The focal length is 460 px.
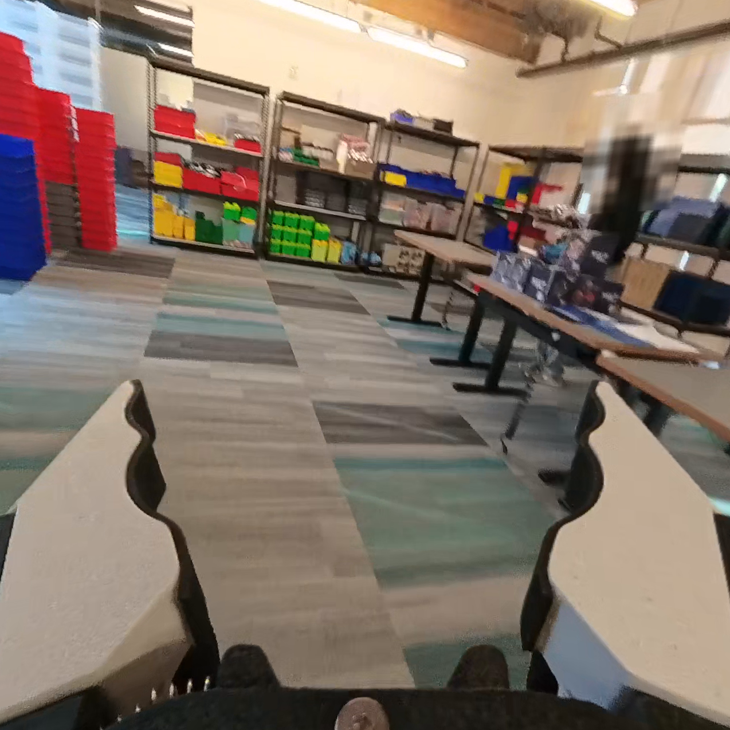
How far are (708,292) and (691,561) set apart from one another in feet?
14.045

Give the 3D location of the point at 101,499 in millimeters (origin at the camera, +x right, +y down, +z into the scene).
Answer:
(-49, 26, 83)

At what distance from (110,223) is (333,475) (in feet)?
13.660

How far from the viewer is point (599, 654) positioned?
58mm

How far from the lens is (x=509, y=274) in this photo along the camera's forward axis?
283.7 cm

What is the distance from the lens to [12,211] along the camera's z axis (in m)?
3.413

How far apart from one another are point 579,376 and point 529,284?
1715 millimetres

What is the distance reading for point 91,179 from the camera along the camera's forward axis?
4.623 metres

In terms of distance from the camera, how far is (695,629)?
60mm

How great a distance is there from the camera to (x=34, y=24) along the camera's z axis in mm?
4981

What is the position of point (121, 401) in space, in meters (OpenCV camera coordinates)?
(-0.061, 0.010, 0.115)

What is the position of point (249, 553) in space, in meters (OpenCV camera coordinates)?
(-0.385, 0.641, 1.480)

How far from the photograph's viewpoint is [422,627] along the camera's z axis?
4.395 ft

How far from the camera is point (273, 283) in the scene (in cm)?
495.3

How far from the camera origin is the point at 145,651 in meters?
0.060
